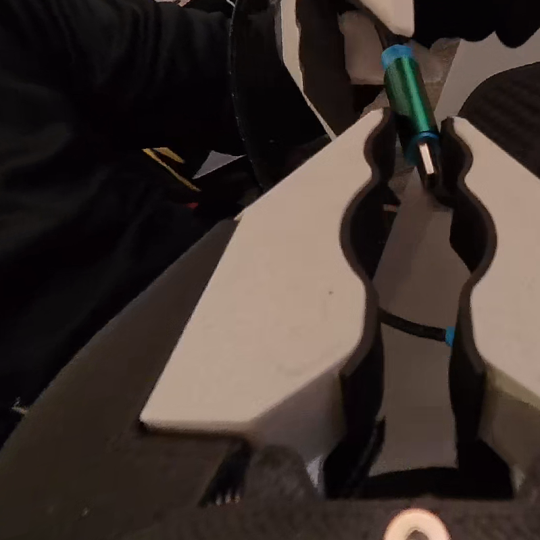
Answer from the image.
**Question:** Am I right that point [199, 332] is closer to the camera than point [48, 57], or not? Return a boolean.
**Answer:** true

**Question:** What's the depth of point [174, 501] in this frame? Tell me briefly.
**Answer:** The picture puts point [174, 501] at a depth of 66 millimeters.

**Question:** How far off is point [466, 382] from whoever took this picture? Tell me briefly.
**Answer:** The camera is separated from point [466, 382] by 74 millimeters.

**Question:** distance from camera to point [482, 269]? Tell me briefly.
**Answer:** From the lens, point [482, 269] is about 82 millimeters away.

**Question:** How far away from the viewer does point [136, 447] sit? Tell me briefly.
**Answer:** The camera is separated from point [136, 447] by 72 millimeters.

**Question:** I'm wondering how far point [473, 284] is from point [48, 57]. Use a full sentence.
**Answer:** The actual distance between point [48, 57] and point [473, 284] is close to 415 millimeters.

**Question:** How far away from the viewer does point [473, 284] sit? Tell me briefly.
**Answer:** The camera sees point [473, 284] at a depth of 80 millimeters.

